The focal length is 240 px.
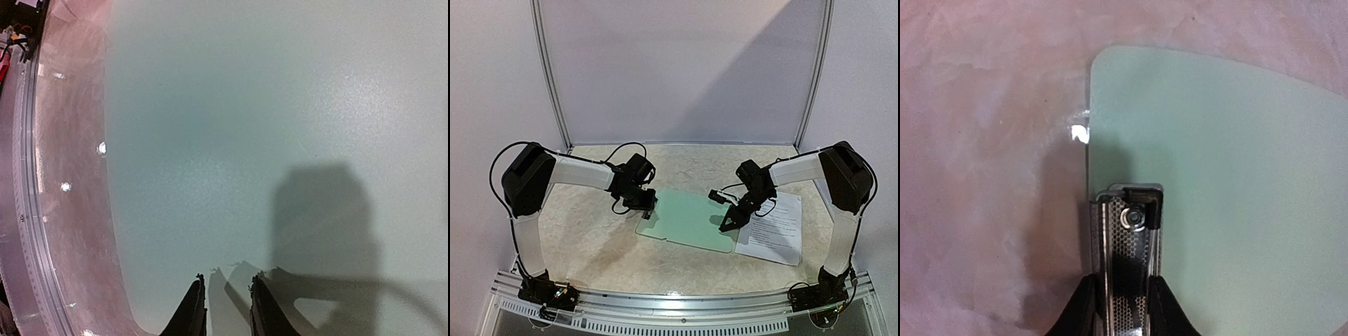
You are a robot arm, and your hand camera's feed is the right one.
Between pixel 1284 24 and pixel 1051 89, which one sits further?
pixel 1284 24

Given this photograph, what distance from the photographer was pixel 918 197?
8.2 centimetres

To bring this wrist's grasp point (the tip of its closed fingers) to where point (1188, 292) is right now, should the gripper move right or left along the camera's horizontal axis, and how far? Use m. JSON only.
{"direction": "right", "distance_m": 0.032}

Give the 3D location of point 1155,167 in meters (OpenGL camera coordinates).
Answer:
(0.014, -0.001, -0.099)

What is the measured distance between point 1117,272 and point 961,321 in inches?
3.56

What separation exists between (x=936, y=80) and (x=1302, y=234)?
21.7 cm

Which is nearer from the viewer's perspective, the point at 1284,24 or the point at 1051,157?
the point at 1051,157

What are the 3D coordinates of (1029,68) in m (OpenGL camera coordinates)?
(-0.039, 0.040, -0.089)

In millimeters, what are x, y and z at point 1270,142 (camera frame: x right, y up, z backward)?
(78, 12, -109)

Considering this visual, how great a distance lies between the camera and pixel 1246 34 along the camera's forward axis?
0.11 m

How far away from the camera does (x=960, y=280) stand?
85mm

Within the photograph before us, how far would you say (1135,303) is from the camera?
0.283 ft

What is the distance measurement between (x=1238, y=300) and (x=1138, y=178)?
0.09 m

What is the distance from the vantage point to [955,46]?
0.08m

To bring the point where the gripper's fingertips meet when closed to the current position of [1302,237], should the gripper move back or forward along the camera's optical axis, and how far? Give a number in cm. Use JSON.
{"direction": "forward", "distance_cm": 2.3}

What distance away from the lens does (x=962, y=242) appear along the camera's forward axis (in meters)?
0.09

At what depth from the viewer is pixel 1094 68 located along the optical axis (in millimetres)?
94

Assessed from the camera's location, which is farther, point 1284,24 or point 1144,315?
point 1284,24

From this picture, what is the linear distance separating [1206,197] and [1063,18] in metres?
0.10

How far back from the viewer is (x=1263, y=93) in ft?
0.35

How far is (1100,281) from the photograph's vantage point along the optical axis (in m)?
0.09

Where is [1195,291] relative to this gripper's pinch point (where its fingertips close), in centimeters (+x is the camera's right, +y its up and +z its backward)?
(3.6, -1.1, -1.1)

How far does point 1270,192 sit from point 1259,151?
2.3 cm

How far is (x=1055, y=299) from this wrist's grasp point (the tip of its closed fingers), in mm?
32

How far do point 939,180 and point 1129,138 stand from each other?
87mm
